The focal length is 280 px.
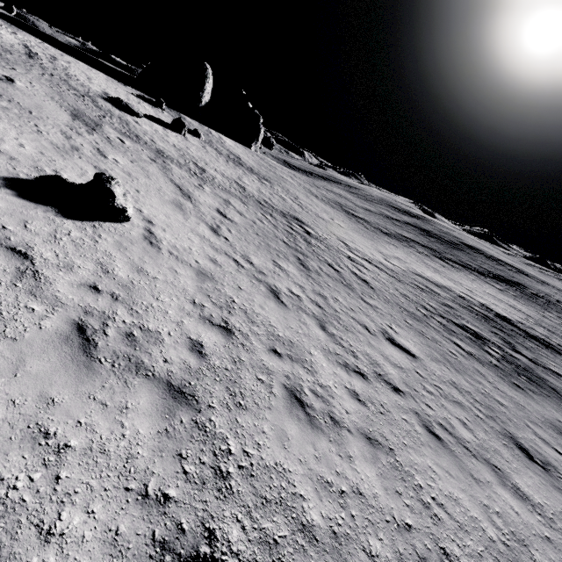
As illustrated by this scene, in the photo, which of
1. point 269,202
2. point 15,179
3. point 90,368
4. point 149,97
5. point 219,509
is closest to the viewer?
point 219,509

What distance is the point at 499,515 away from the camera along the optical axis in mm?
6008

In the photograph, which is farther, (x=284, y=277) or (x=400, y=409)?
(x=284, y=277)

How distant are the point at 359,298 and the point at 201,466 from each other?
1094 cm

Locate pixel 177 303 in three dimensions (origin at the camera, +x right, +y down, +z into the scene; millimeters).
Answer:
(-2400, 521, 6535)

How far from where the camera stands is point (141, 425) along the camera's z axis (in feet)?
13.0

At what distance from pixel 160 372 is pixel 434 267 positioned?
3309 centimetres

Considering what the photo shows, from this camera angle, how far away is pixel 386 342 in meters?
10.7

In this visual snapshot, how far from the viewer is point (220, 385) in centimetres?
525

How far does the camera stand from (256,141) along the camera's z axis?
49500mm

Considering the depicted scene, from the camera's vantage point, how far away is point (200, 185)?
16.0 m

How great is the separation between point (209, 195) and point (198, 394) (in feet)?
41.5

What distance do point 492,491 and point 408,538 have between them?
3466mm

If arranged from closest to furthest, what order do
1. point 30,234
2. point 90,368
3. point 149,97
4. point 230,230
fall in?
point 90,368
point 30,234
point 230,230
point 149,97

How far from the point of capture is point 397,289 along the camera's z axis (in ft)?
60.2

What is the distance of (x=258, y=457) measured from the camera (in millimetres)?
4473

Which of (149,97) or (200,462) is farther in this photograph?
(149,97)

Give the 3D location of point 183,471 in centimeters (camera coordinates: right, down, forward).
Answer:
(-131, 255, 377)

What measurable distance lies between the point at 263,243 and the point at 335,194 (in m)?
43.7

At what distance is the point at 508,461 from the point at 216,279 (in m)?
9.79

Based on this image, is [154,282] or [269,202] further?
[269,202]

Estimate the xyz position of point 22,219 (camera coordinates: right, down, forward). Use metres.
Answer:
(-5.53, -1.32, 6.01)

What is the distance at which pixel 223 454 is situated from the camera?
4.22m
